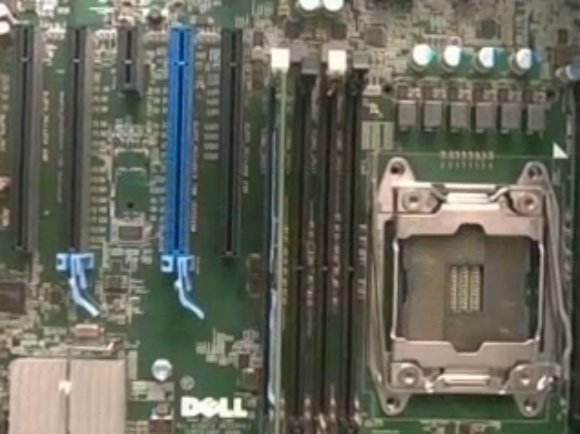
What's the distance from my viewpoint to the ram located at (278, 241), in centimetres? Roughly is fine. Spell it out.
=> Twenty-nine centimetres
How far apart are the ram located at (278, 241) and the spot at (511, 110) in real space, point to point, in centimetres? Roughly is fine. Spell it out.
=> Eleven centimetres
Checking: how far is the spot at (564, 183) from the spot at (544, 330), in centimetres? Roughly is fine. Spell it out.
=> Six centimetres
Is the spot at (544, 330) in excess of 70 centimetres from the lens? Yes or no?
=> No
